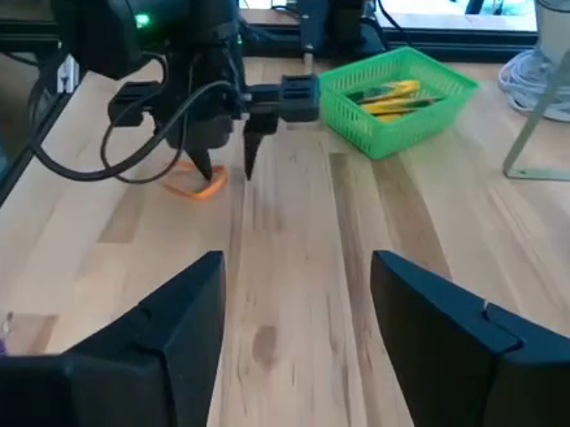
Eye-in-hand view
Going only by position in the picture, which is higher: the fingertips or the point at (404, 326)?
The fingertips
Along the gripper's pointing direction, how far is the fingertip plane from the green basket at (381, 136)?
About 32.3 cm
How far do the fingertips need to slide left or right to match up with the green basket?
Right 10.5 cm
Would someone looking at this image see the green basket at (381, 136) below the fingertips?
No
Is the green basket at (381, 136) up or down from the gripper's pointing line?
Down
